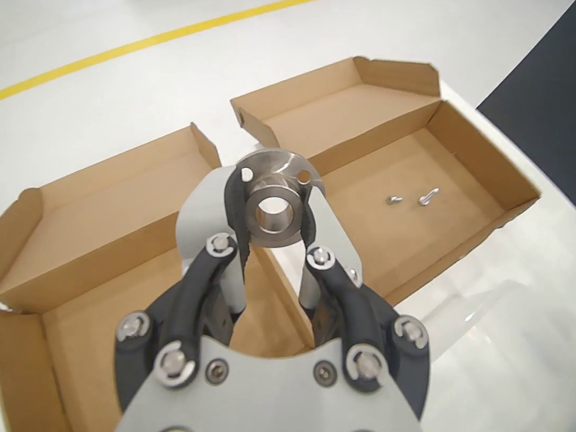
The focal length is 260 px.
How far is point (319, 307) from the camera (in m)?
0.084
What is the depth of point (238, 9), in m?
1.863
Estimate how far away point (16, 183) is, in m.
1.190
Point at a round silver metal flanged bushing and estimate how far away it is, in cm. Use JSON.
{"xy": [278, 178], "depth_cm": 12.8}
